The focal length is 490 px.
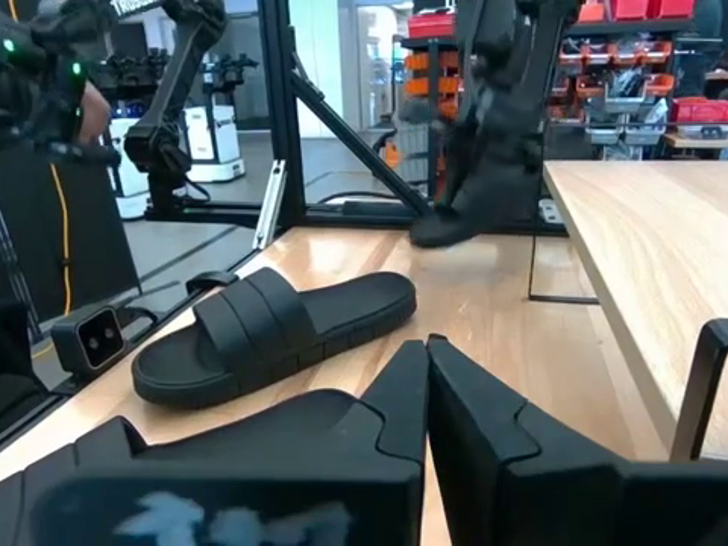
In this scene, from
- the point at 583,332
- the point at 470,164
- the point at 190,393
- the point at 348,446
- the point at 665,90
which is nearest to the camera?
the point at 348,446

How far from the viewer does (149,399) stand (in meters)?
0.35

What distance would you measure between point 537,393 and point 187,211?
0.65 meters

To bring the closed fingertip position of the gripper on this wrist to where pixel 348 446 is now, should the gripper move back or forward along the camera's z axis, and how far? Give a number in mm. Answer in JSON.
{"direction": "back", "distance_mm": 49}

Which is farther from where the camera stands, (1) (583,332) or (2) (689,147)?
(2) (689,147)

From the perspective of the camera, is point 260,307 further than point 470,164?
No

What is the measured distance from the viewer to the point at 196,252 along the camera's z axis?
2.99 meters

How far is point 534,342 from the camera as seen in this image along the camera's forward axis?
0.43 m

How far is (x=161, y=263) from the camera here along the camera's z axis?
284.9 cm

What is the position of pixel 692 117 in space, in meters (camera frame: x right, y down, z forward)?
(1.288, -0.609, 1.882)

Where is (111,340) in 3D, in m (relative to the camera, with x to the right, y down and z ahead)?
(-0.216, 0.058, 0.422)

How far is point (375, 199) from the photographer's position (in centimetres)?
83.1

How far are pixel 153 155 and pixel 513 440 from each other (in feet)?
2.72

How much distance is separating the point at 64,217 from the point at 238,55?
213.6 cm

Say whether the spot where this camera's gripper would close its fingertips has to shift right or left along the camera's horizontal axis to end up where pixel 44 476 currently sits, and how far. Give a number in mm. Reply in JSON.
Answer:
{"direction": "left", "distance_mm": 163}

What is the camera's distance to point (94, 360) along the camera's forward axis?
1.325ft

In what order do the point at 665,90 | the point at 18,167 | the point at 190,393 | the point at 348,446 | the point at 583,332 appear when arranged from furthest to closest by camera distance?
1. the point at 18,167
2. the point at 665,90
3. the point at 583,332
4. the point at 190,393
5. the point at 348,446

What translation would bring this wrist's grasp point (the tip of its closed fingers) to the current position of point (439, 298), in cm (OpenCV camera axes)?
(6.7, 0.8, 41.2)

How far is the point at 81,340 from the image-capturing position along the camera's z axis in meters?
0.39

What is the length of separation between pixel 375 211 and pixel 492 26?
336 mm

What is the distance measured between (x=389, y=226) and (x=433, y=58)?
1.82 m

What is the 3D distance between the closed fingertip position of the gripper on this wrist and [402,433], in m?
0.05

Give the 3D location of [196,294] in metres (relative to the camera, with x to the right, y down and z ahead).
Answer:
(-0.188, 0.025, 0.556)

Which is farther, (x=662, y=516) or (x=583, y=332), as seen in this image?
(x=583, y=332)

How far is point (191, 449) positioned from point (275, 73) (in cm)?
54.8

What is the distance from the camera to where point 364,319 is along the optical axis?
43.2 centimetres

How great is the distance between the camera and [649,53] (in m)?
1.76
